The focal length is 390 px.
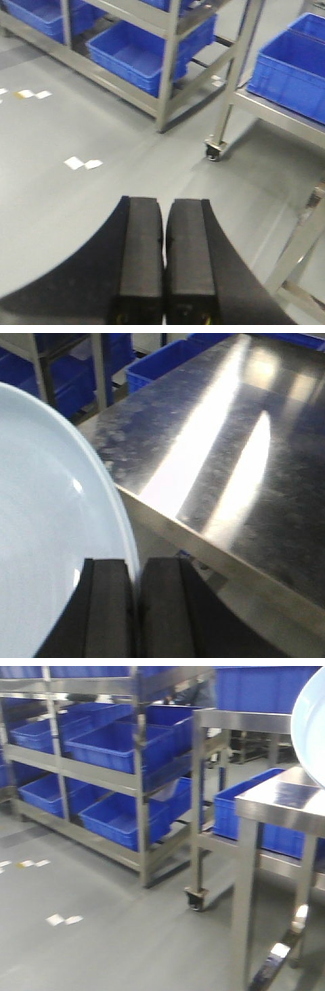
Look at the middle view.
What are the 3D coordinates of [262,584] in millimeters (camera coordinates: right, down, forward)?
(99, 90, 402)

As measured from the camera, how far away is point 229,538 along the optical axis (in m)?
0.43

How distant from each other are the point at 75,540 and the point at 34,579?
0.03 meters

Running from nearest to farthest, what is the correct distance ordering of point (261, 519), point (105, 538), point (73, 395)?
1. point (105, 538)
2. point (261, 519)
3. point (73, 395)

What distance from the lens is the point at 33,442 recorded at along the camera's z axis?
6.39 inches

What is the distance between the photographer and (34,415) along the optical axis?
0.15m

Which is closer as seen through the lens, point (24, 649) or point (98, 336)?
point (24, 649)

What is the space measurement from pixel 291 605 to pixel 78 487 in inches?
11.92

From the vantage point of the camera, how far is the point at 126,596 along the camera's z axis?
0.304 ft

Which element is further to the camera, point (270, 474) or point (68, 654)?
point (270, 474)

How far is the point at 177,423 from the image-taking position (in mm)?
592

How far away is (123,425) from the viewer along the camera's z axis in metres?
0.58

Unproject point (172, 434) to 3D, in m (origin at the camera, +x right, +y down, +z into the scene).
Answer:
(0.014, -0.091, 0.569)

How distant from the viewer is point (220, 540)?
0.42m

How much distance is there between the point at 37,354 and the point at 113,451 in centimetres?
126.9

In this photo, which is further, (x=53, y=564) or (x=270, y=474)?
(x=270, y=474)

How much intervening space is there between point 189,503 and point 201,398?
268mm

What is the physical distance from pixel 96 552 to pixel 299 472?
1.419ft

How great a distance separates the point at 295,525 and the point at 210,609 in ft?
1.28

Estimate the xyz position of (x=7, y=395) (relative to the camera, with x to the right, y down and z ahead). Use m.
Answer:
(-0.065, -0.042, 0.157)

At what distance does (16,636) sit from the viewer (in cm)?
15.9

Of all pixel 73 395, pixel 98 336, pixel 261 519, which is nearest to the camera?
pixel 261 519

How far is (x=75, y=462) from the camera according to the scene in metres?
0.15
